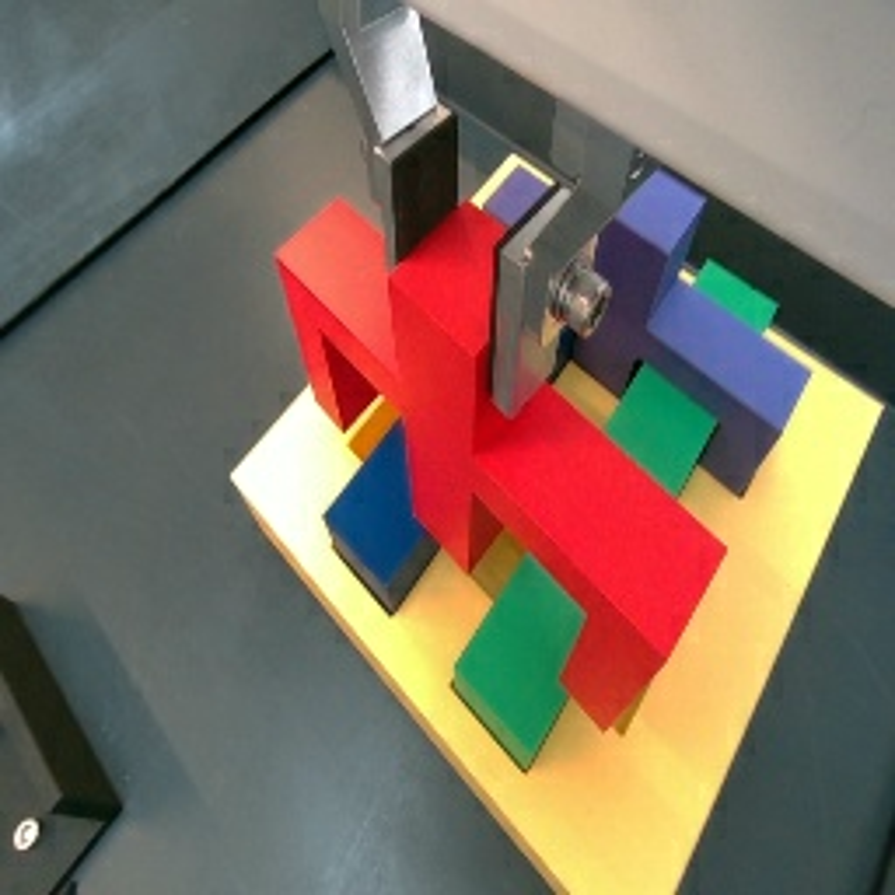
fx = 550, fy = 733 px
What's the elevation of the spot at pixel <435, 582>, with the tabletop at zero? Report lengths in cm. Relative to the tabletop, the height of the spot at pixel <435, 582> is 5.3 centimeters.
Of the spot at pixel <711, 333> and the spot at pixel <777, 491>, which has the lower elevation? Of the spot at pixel <711, 333> and the spot at pixel <777, 491>, the spot at pixel <777, 491> is lower.
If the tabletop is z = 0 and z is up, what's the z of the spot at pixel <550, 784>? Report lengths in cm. Relative to the tabletop, the height of the spot at pixel <550, 784> is 5.4 centimeters.
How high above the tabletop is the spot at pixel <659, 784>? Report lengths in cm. Relative to the tabletop, the height of the spot at pixel <659, 784> is 5.4 centimeters.
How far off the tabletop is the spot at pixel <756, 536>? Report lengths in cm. Relative to the tabletop, the height of the spot at pixel <756, 536> is 5.4 centimeters.
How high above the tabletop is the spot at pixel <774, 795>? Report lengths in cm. Relative to the tabletop, the height of the spot at pixel <774, 795> is 0.0 centimeters.
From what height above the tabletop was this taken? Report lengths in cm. The lens's height over the tabletop is 28.7 centimeters.
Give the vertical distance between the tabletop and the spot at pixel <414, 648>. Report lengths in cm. The spot at pixel <414, 648> is 5.4 centimeters above the tabletop.
